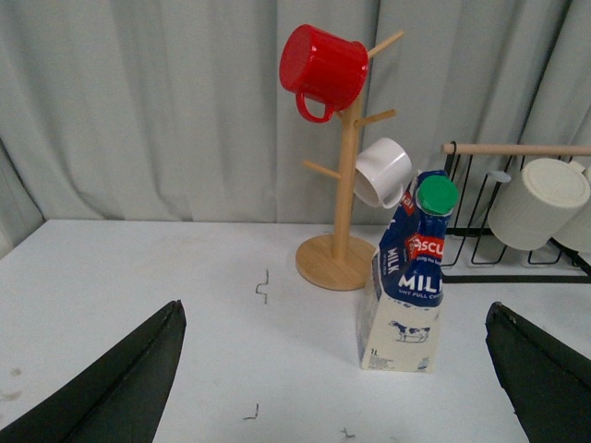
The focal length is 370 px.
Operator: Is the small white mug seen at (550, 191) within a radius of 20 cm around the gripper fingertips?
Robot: no
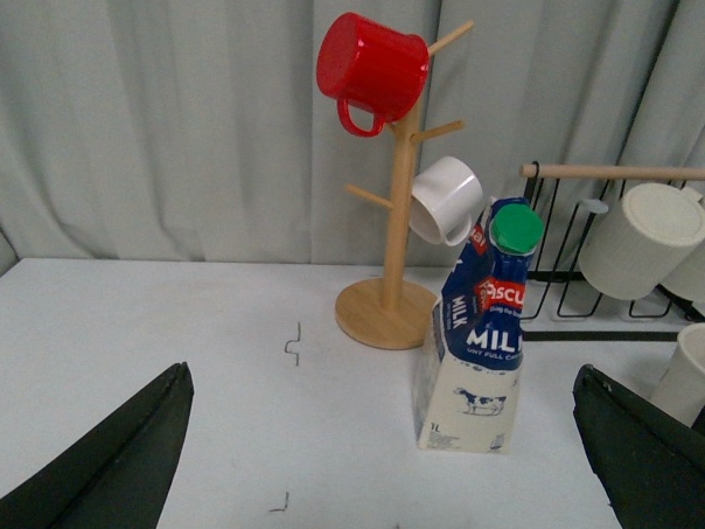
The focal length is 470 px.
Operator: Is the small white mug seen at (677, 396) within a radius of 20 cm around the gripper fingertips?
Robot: no
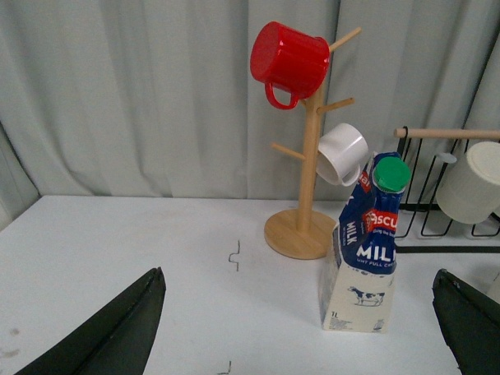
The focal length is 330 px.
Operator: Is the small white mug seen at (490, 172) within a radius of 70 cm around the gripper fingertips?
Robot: yes
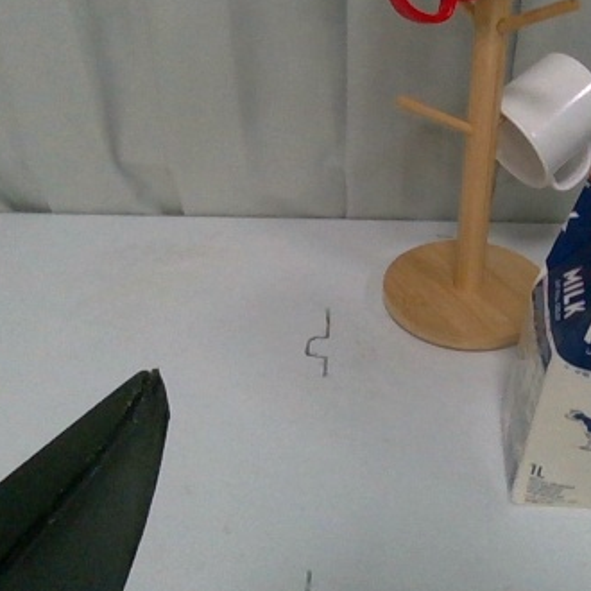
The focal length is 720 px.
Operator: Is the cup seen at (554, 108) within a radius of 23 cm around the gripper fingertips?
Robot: no
